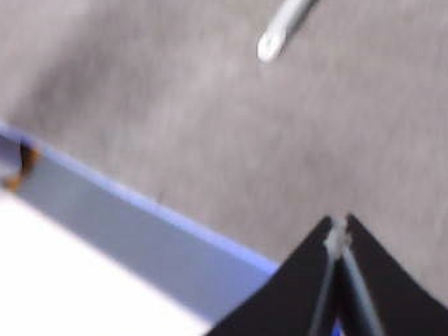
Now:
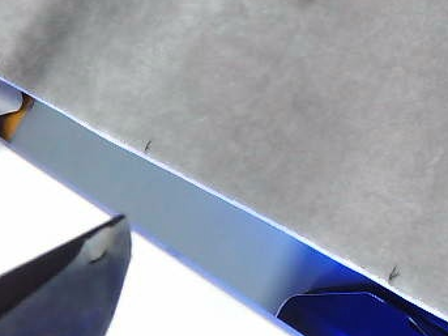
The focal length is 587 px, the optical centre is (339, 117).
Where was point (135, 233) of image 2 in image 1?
[143, 285]
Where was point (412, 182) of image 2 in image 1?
[420, 234]
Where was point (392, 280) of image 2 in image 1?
hidden
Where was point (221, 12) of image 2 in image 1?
[237, 76]
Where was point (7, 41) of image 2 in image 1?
[27, 101]
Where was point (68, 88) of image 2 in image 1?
[84, 145]
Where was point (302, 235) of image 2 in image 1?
hidden
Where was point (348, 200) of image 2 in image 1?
hidden
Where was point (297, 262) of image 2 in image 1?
hidden
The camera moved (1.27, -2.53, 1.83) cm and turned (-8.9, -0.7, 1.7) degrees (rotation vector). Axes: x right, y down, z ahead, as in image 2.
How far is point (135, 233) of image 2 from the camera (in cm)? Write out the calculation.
Match in image 1: (143, 285)
Lens distortion: small
With the camera's turn undone = (143, 285) rotated by (8.9, 0.7, -1.7) degrees = (161, 195)
Parallax in y = 195 - 233 = -38 px
Pixels from centre = 195 - 117 = 78 px
Depth = (focal length * move down - pixels from centre * move ahead) / parallax = (587 * (-2.53) - 78 * 1.83) / (-38) = (-1485.11 - 142.74) / (-38) = -1627.85 / (-38) = 42.8 cm
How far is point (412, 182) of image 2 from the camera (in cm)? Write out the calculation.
Match in image 1: (420, 234)
Lens distortion: small
With the camera's turn undone = (420, 234) rotated by (8.9, 0.7, -1.7) degrees = (428, 139)
Parallax in y = 139 - 182 = -43 px
Pixels from centre = 139 - 117 = 22 px
Depth = (focal length * move down - pixels from centre * move ahead) / parallax = (587 * (-2.53) - 22 * 1.83) / (-43) = (-1485.11 - 40.26) / (-43) = -1525.37 / (-43) = 35.5 cm
